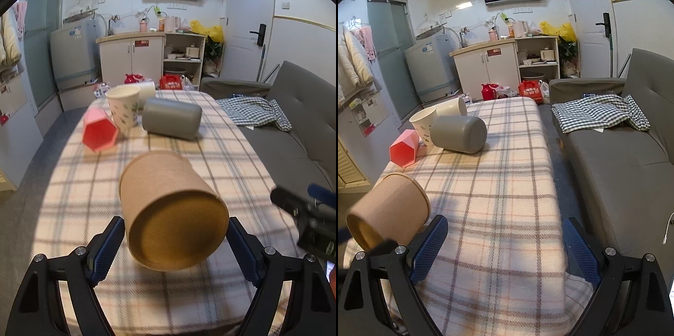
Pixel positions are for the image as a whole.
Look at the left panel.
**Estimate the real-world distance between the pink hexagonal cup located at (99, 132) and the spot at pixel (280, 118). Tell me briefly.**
1015 millimeters or so.

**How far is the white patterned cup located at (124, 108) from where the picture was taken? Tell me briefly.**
The white patterned cup located at (124, 108) sits about 294 millimeters away.

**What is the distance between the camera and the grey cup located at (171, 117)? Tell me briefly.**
That's 272 millimeters.

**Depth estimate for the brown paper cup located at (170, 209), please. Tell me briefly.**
89 millimeters.

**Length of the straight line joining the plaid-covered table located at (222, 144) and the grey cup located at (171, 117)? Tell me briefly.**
114 millimeters or so.

